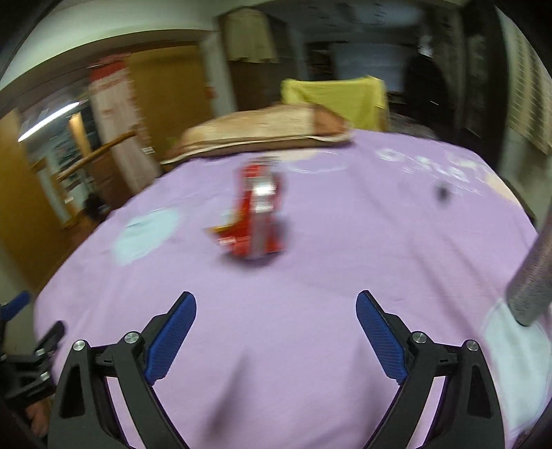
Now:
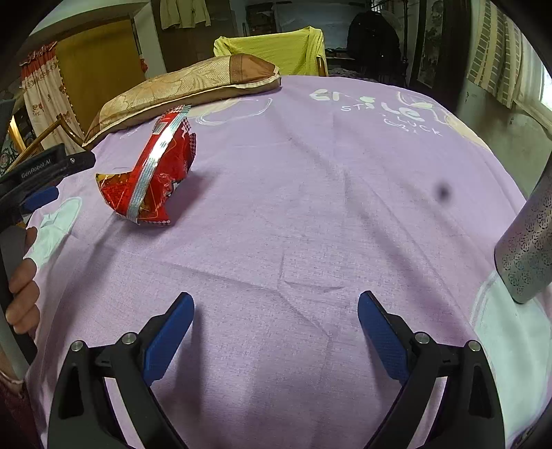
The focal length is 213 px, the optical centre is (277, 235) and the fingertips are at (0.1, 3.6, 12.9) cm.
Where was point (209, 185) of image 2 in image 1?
[304, 229]
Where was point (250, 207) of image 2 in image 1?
[339, 248]
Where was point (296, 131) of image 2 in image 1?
[370, 189]
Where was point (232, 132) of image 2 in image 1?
[320, 184]
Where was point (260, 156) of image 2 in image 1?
[346, 209]
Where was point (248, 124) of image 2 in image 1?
[332, 178]
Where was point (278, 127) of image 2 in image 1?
[356, 185]
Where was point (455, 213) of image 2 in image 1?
[479, 258]
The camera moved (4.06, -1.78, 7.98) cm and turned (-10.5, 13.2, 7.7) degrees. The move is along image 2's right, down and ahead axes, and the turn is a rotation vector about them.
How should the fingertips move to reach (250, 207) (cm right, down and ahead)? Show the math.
In image 1: (339, 248)
Lens distortion: too large to triangulate
Estimated depth: about 16.8 cm
Right of the camera = (x - centre x) * depth / focal length = (250 - 277) * 16.8 / 213 = -2.1 cm
Down from the camera = (y - centre y) * depth / focal length = (207 - 235) * 16.8 / 213 = -2.2 cm
Offset = (right, down, depth) - fingertips = (-2.1, -2.2, 16.8) - (0.1, 3.6, 12.9) = (-2.2, -5.8, 3.9) cm
Is that point where the fingertips would close? no
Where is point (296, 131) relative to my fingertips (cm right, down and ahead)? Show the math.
In image 1: (370, 189)
Lens distortion: too large to triangulate
Estimated depth: about 24.9 cm
Right of the camera: about 2.3 cm
Down from the camera: about -13.4 cm
Offset = (right, down, depth) - fingertips = (2.3, -13.4, 24.9) - (0.1, 3.6, 12.9) = (2.2, -17.0, 12.0) cm
Is that point where the fingertips would close? no
